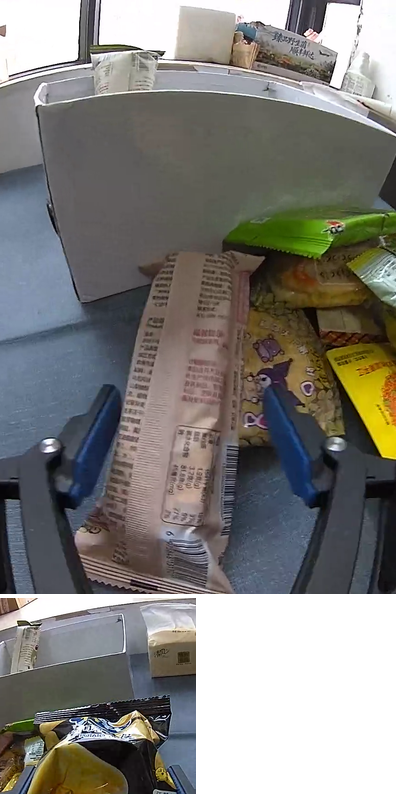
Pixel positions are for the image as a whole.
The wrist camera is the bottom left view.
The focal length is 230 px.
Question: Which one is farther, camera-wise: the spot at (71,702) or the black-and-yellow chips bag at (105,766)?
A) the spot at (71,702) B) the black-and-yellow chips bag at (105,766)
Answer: A) the spot at (71,702)

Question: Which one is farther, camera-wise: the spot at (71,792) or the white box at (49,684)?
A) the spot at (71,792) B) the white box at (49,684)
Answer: B) the white box at (49,684)

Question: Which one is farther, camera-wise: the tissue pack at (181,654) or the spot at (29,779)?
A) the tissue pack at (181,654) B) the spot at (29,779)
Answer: A) the tissue pack at (181,654)

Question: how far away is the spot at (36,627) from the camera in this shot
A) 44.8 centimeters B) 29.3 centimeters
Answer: A) 44.8 centimeters

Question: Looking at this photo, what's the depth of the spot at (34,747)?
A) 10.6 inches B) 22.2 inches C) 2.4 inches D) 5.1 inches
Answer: A) 10.6 inches

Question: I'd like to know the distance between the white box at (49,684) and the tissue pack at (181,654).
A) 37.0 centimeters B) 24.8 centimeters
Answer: B) 24.8 centimeters

